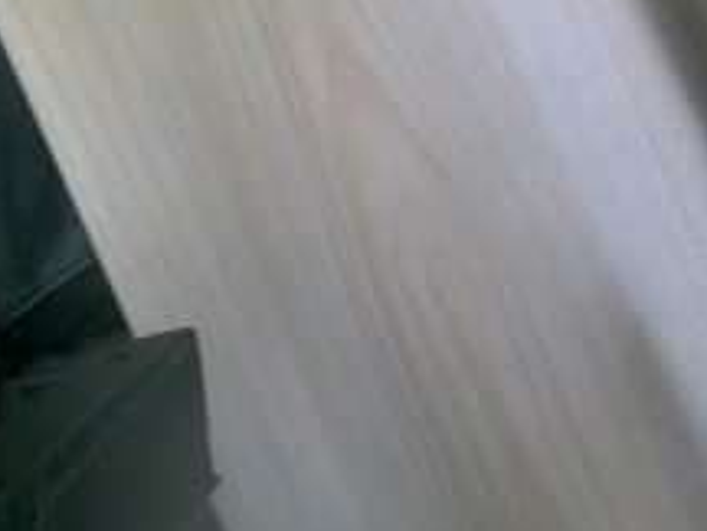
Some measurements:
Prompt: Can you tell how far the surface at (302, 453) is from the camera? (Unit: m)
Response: 0.169 meters

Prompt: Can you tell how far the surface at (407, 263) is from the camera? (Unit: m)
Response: 0.164 meters

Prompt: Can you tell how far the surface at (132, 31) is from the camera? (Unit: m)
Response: 0.178 meters

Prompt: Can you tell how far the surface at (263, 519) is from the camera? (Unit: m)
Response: 0.171 meters

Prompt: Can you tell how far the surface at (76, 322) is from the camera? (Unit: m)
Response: 0.346 meters

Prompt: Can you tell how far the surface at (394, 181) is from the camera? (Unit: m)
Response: 0.164 meters

